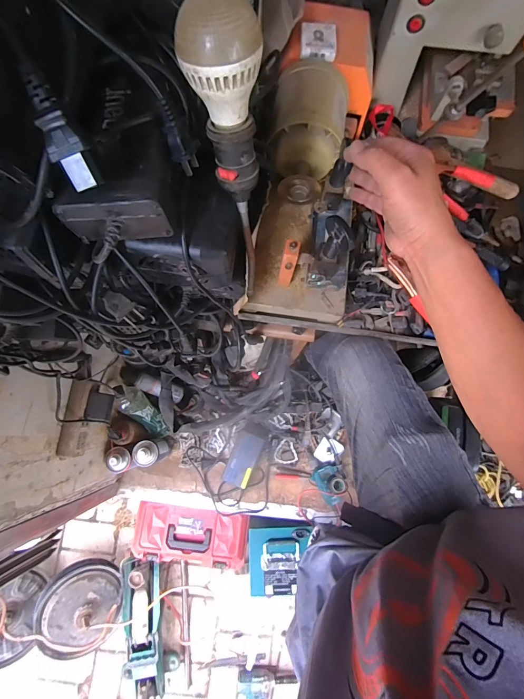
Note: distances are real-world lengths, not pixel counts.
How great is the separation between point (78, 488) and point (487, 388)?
2.635 ft

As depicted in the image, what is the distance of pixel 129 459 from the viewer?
0.855 metres

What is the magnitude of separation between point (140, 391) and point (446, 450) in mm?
716

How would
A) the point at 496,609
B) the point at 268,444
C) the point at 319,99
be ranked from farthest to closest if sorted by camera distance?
the point at 268,444 > the point at 319,99 > the point at 496,609

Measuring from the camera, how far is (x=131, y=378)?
36.65 inches

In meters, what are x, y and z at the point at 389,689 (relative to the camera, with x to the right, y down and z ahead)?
(0.085, 0.226, 0.224)

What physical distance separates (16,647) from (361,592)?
130.6 centimetres

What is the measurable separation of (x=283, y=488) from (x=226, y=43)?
0.981m

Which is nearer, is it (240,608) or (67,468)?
(67,468)

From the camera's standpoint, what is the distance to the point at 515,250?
1.114 metres

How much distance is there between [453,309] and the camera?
0.316 m

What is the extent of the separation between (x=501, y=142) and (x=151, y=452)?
153.8 cm

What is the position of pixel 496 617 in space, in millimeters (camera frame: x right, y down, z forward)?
(155, 177, 222)

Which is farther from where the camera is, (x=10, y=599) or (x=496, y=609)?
(x=10, y=599)

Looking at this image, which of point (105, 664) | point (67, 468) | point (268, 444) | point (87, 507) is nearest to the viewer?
point (67, 468)

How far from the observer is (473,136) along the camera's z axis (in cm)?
58.2

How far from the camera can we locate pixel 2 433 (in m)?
0.507

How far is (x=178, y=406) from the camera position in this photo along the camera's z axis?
967 millimetres

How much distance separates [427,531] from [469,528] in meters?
0.066

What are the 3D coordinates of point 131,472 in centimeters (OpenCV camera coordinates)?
(-38.3, 36.0, 99.0)

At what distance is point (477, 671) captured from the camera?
21.0 centimetres

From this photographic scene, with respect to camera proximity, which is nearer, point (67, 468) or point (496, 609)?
point (496, 609)

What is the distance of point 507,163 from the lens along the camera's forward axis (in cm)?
120.4
